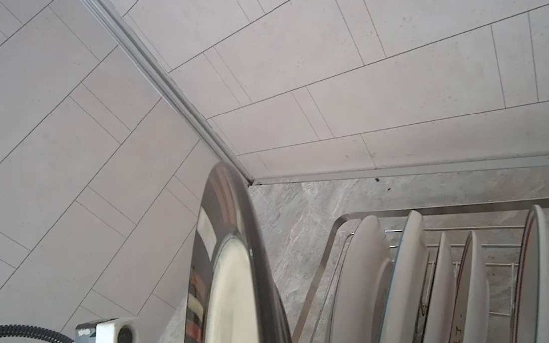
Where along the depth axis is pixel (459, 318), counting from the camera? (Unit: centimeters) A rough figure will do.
26
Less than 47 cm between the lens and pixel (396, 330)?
yes
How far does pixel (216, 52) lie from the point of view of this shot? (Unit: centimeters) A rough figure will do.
70
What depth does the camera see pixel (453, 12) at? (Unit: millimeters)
456
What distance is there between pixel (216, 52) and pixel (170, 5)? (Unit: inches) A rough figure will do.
4
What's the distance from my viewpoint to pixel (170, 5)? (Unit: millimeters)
678
